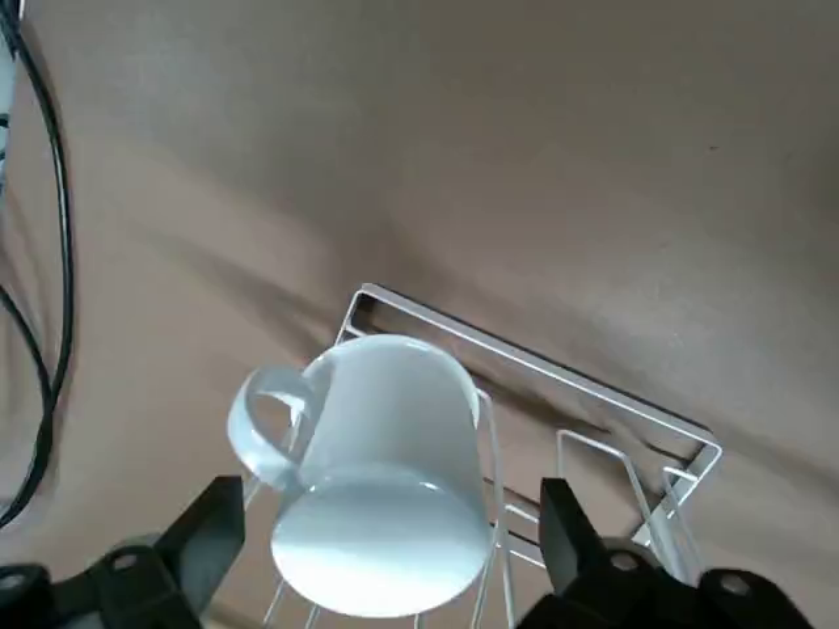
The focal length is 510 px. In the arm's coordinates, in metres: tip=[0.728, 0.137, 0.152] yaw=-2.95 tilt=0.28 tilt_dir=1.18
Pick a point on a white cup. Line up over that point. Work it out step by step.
White cup: pixel (379, 485)
Spot straight below the gripper: (394, 486)
Gap right in the picture: about -0.003 m
Gap up in the picture: about 0.007 m
Picture right, in the arm's axes = (cos(yaw), sin(yaw)) = (cos(-2.95), sin(-2.95)) = (-0.982, -0.190)
Picture up, in the arm's axes = (-sin(yaw), cos(yaw)) = (0.190, -0.982)
Move = gap right * picture right + gap up * picture up = -0.003 * (-0.982, -0.190) + 0.007 * (0.190, -0.982) = (0.004, -0.006) m
New position = tip + move = (0.728, 0.137) + (0.004, -0.006) = (0.732, 0.131) m
Distance to move = sqrt(0.004^2 + (-0.006)^2) = 0.007 m
Lined up already (within 0.02 m)? 0.007 < 0.02, so yes
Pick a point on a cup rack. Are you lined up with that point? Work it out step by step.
Cup rack: pixel (607, 392)
Spot straight below the gripper: (394, 486)
Gap right in the picture: about 0.092 m
Gap up in the picture: about -0.041 m (measured in the arm's xy plane; from this camera angle, the point appears above the landing spot)
Picture right, in the arm's axes = (cos(yaw), sin(yaw)) = (cos(-2.95), sin(-2.95)) = (-0.982, -0.190)
Picture up, in the arm's axes = (-sin(yaw), cos(yaw)) = (0.190, -0.982)
Move = gap right * picture right + gap up * picture up = 0.092 * (-0.982, -0.190) + (-0.041) * (0.190, -0.982) = (-0.098, 0.023) m
New position = tip + move = (0.728, 0.137) + (-0.098, 0.023) = (0.630, 0.160) m
Distance to move = sqrt((-0.098)^2 + 0.023^2) = 0.101 m
Lined up (within 0.02 m)? 0.101 >= 0.02, so no
